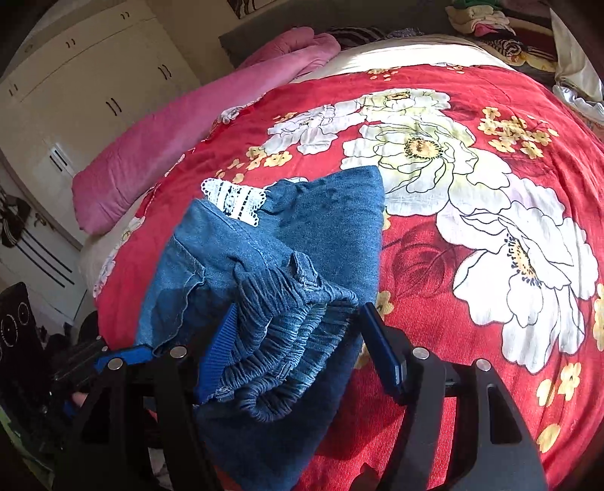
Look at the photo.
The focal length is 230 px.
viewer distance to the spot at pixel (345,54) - 87.4 cm
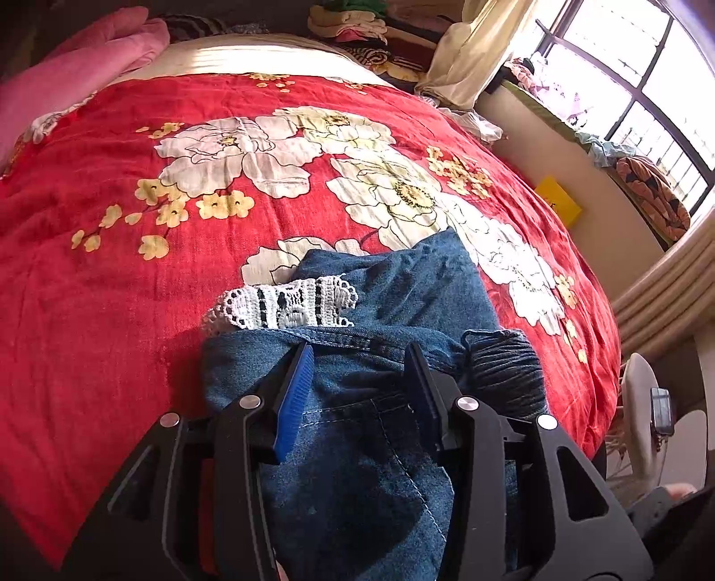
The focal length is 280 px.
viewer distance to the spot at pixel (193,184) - 18.0 cm
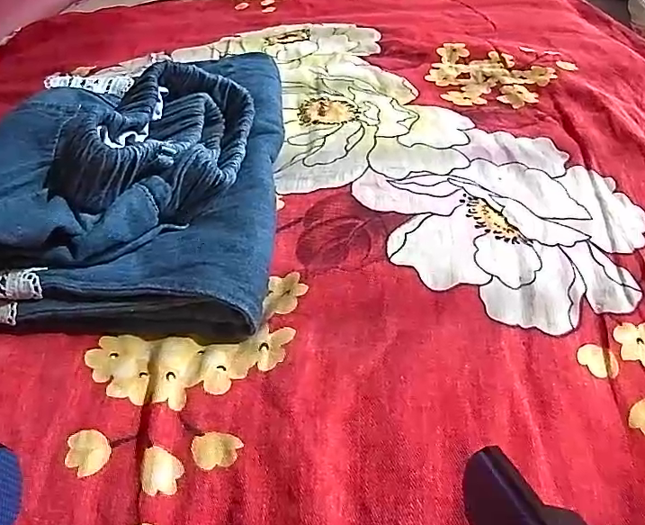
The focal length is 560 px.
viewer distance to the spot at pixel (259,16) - 56.7 cm
